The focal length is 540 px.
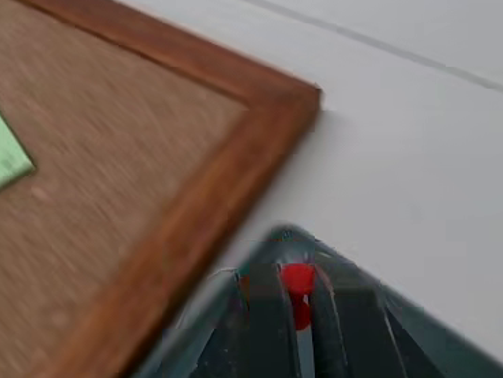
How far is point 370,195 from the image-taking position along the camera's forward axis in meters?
0.175

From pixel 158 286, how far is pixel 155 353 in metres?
0.017

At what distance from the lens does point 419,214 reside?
0.563ft

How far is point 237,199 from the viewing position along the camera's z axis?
158 millimetres

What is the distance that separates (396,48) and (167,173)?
0.108 m

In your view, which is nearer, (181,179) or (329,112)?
(181,179)

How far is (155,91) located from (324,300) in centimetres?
12.2

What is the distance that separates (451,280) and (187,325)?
0.079 meters

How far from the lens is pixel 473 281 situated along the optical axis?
0.159 metres

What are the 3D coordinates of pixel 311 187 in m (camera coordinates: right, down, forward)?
(0.020, 0.000, 0.176)

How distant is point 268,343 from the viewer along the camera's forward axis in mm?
71

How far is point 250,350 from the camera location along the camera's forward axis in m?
0.069

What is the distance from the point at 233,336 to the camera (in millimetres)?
75

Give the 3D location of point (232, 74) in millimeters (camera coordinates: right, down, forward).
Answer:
(-7, -39, 185)

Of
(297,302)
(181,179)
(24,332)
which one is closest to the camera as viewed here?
(297,302)

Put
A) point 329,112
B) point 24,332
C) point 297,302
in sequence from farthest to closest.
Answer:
point 329,112 > point 24,332 > point 297,302

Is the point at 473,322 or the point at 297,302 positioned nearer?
the point at 297,302

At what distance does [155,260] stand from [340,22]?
0.130 meters

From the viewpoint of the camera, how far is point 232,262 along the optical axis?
0.159m

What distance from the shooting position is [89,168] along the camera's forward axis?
166mm

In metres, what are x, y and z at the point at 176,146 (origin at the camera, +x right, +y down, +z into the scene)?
(-0.024, -0.013, 0.170)

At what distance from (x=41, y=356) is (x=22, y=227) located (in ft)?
0.131

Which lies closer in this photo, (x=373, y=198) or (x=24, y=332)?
(x=24, y=332)
